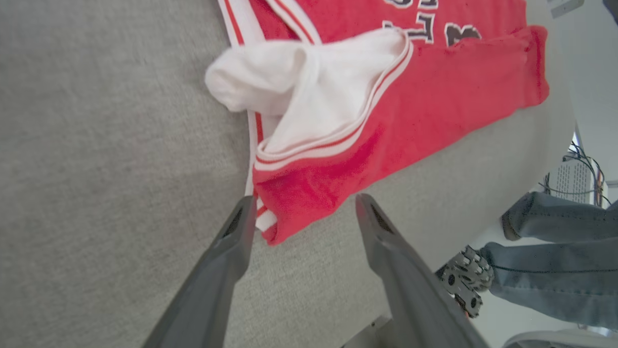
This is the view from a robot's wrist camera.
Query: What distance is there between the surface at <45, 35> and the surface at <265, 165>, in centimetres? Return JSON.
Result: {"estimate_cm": 12.1}
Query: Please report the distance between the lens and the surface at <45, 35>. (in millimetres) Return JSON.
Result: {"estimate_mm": 107}
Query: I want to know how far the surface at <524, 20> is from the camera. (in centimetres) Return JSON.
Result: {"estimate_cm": 33.1}
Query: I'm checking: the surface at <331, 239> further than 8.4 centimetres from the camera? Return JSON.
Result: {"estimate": true}
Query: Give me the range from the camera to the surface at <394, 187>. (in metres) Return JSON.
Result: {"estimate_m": 0.215}
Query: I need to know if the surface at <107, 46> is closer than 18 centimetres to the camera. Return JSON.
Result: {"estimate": true}
